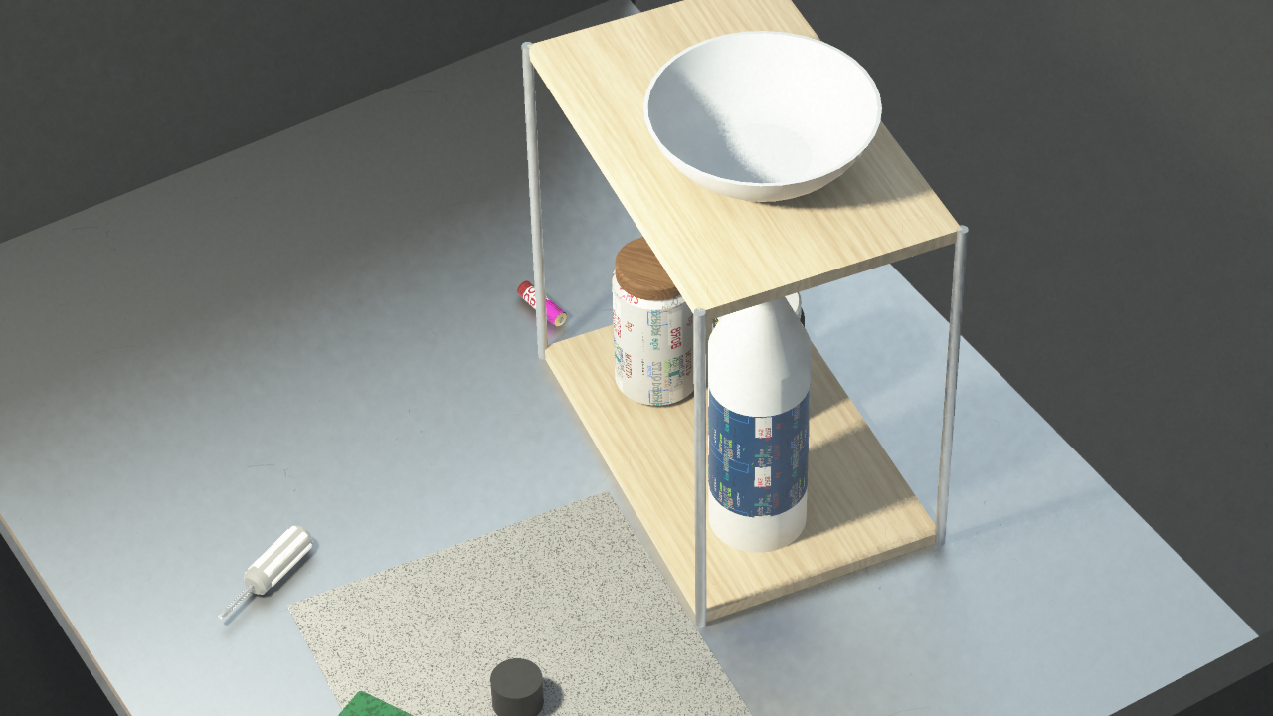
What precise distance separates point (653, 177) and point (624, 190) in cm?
2.5

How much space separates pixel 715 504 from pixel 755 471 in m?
0.066

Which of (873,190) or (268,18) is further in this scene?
(268,18)

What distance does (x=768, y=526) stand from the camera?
8.177 feet

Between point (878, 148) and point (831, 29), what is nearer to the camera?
point (878, 148)

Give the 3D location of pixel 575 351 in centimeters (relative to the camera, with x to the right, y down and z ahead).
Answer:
(-5.0, -0.5, 267.1)

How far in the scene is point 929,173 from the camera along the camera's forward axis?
13.930ft

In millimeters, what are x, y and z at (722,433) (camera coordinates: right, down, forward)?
(64, 56, 2436)

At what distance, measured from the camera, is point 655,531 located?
8.300 feet

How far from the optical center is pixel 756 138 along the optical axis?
7.761 feet

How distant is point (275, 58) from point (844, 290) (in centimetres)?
53.6

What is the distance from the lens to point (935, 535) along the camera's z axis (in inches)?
99.37

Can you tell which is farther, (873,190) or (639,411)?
(639,411)

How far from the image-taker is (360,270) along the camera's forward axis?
275.9 centimetres

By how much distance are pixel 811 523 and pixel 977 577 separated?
135 mm

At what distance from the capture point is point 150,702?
2432mm

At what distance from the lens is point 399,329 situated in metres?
2.708
